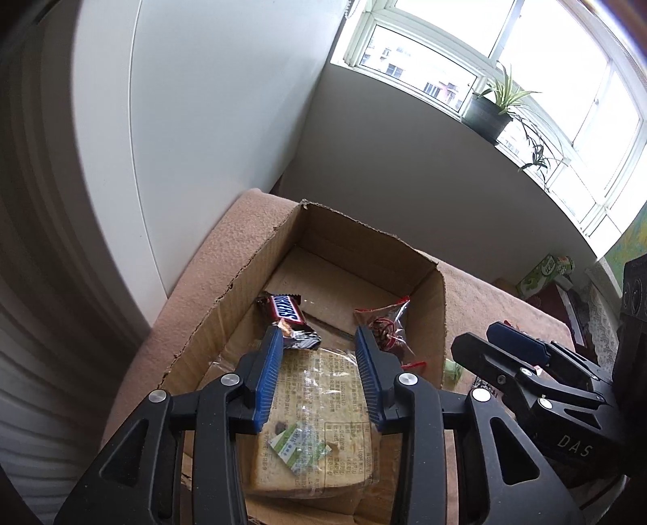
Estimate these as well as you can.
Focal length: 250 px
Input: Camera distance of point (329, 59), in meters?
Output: Around 0.483 meters
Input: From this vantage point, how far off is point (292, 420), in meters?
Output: Around 0.134 meters
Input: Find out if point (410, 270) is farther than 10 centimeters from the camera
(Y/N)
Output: Y
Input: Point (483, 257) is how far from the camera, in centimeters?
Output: Around 84.4 centimeters
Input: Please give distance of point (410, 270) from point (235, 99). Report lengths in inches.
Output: Around 10.2 inches
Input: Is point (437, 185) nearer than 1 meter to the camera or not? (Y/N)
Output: Y
